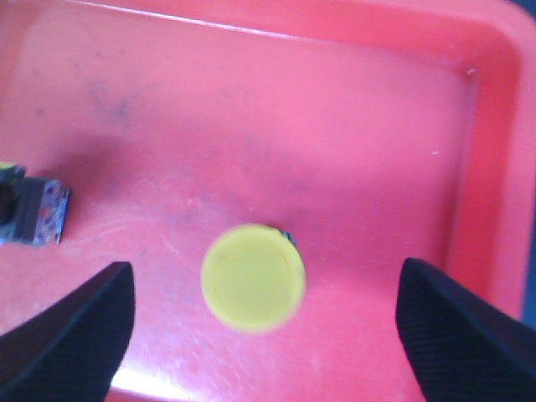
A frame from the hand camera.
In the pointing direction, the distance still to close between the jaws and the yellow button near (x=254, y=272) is 0.029 m.
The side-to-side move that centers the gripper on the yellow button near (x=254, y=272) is 0.004 m left.
